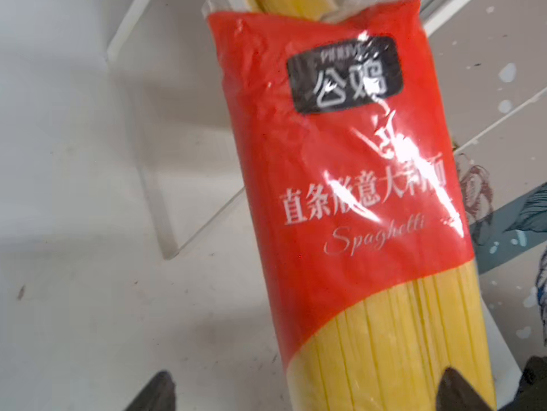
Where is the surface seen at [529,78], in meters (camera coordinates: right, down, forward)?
(0.480, -0.222, 0.661)

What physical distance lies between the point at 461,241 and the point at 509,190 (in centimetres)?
67.0

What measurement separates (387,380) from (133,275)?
0.206 metres

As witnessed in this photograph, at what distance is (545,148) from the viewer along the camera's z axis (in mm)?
647

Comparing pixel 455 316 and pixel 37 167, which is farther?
pixel 37 167

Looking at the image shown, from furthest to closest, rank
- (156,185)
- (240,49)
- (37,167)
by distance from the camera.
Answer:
(156,185)
(37,167)
(240,49)

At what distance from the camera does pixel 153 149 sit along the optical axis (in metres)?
0.354

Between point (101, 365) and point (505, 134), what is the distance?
0.741 metres

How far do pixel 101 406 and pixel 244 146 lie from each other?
0.185 meters

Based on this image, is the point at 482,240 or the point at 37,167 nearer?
the point at 37,167

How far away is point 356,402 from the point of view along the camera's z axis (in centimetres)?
14.1

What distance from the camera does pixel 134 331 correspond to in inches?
10.72

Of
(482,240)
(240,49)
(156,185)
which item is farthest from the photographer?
(482,240)

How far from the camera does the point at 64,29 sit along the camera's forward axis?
35.5cm

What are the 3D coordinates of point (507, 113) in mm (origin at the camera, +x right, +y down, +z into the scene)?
(451, -165, 689)

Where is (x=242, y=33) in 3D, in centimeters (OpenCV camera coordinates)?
(-1.1, -5.7, 13.1)

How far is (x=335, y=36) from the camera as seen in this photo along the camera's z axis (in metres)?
0.132

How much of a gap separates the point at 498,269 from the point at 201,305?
63.4 centimetres

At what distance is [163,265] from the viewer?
0.309m

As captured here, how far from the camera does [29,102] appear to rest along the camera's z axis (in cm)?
30.0

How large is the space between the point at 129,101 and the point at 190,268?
0.160m

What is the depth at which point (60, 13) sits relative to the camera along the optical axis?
360mm

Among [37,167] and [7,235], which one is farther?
[37,167]
